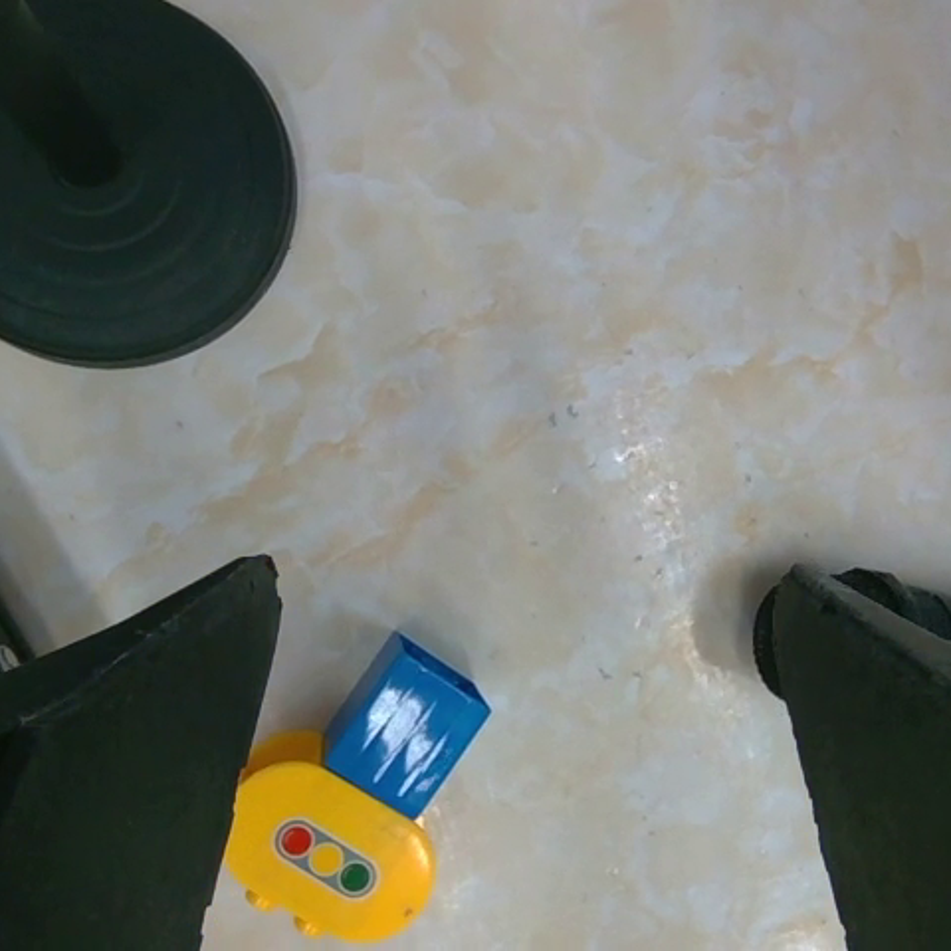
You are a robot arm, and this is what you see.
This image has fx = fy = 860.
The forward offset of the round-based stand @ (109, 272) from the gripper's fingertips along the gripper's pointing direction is 0.116m.
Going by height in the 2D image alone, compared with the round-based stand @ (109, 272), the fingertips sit lower.
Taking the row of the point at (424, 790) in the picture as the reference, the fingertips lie above it.
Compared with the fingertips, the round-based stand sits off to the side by 0.114m left.
